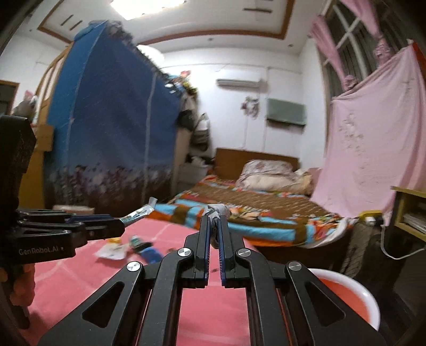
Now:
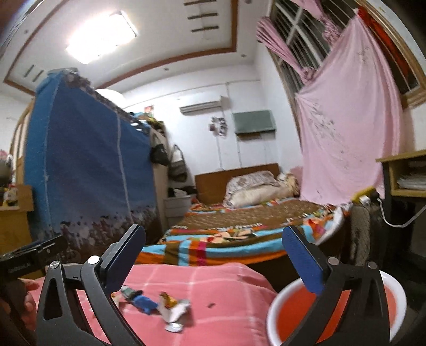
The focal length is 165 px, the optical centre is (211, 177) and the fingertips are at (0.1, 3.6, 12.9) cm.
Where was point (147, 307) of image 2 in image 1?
[154, 259]
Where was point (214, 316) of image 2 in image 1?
[215, 281]
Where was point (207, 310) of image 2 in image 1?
[211, 274]
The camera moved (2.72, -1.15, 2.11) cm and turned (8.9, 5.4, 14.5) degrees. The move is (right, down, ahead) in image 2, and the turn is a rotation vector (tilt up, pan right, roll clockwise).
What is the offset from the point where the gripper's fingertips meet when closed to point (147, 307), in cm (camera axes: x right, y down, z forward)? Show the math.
Same point in image 1: (154, 259)
Lens distortion: too large to triangulate
Estimated depth ≈ 18.4 cm
Right of the camera ≈ -10.2 cm
Down from the camera ≈ 20.5 cm
From the fingertips = (right, down, depth) − fingertips = (-10.2, 20.5, 18.4) − (0.1, 3.6, 12.9) = (-10.3, 16.9, 5.5) cm
Between the fingers? no
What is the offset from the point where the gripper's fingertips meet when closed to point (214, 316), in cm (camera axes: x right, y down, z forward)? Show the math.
Same point in image 1: (215, 281)
Lens distortion: too large to triangulate
Estimated depth ≈ 17.7 cm
Right of the camera ≈ 0.5 cm
Down from the camera ≈ 20.5 cm
From the fingertips = (right, down, depth) − fingertips = (0.5, 20.5, 17.7) − (0.1, 3.6, 12.9) = (0.4, 16.9, 4.8) cm
Between the fingers? no
